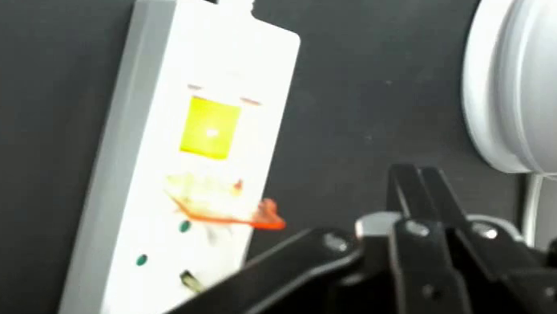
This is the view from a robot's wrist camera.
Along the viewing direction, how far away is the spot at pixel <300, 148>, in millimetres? The depth is 271 mm.
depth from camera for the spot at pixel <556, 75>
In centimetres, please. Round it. Maybe 28 cm.
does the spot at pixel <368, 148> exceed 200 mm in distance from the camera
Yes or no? yes
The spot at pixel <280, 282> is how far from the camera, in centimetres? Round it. Somewhere near 11 cm.
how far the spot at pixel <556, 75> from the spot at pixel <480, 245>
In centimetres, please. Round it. roughly 20 cm
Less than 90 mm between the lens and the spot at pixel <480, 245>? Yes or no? no
